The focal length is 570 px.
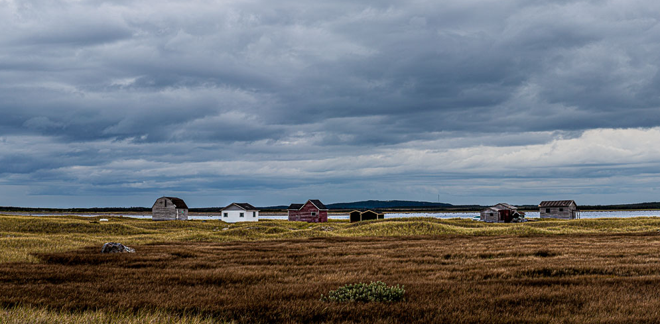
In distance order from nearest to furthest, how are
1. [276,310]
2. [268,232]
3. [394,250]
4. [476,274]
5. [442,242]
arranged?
[276,310]
[476,274]
[394,250]
[442,242]
[268,232]

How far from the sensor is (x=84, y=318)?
12057 millimetres

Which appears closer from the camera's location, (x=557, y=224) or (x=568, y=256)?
(x=568, y=256)

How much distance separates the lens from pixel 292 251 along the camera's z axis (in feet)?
116

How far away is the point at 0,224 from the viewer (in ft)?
204

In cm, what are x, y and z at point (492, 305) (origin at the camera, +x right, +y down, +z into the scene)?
(402, 358, 1432)

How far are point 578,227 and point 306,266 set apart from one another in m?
59.6

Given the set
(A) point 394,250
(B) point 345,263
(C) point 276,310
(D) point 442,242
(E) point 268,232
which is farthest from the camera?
(E) point 268,232

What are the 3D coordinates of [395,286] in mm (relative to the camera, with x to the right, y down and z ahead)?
(1917, 3714, 17031)

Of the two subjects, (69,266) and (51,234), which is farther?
(51,234)

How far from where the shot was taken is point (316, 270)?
24009 millimetres

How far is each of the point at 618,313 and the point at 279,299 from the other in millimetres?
8149

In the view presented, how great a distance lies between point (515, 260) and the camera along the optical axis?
27778 mm

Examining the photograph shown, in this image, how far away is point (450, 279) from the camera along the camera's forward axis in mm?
20355

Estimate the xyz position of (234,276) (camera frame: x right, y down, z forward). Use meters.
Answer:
(-3.51, 4.21, 20.73)

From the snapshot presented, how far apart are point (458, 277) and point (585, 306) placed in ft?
22.5

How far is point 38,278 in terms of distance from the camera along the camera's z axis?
1928 centimetres

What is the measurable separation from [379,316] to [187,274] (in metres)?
10.7

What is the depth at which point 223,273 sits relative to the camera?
21894 mm

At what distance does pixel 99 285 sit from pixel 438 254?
19951mm

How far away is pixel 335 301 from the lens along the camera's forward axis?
1497 cm

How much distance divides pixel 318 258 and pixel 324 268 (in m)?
5.16
